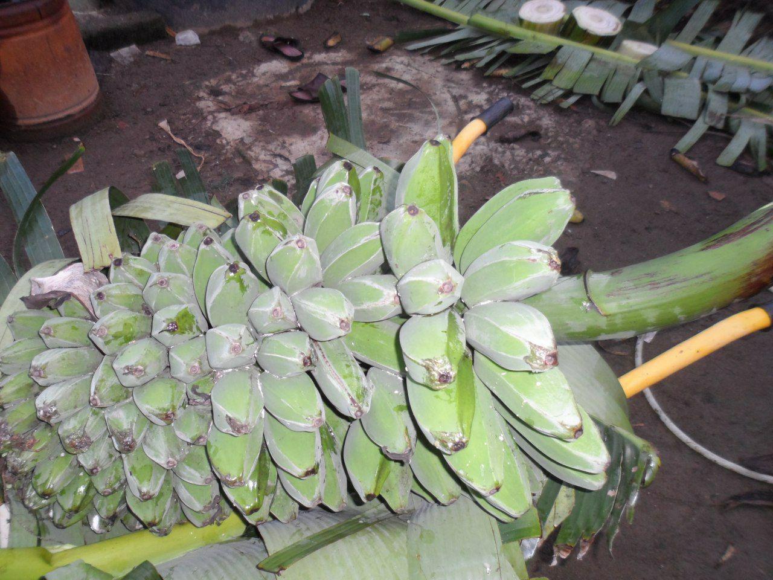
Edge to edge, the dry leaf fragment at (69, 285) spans 0.060 meters.
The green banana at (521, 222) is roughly 0.043 meters across.
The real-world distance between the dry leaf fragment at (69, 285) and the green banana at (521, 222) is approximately 0.484 meters.
